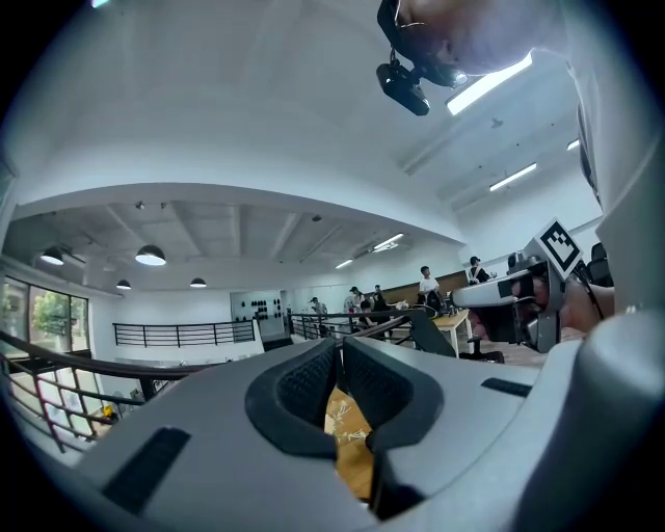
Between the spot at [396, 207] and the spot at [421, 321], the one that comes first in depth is the spot at [421, 321].
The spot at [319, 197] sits 1.44 m from the camera.
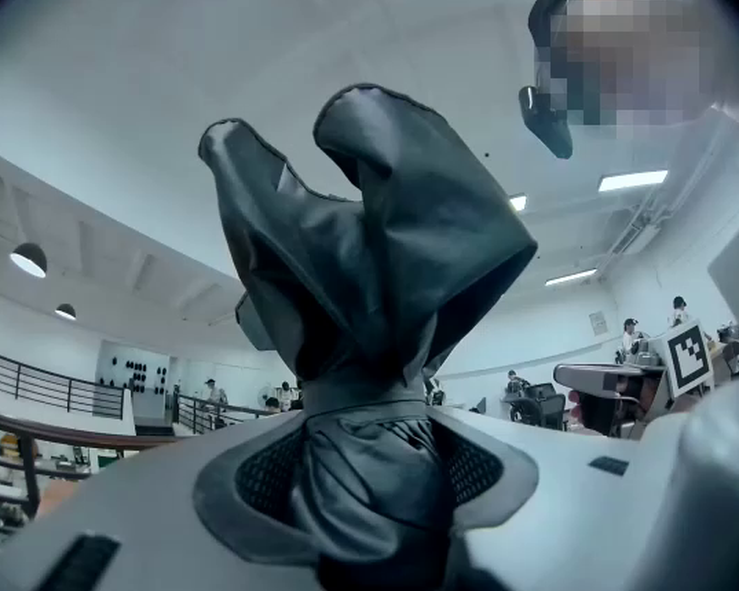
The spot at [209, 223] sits 1.39 m from the camera.
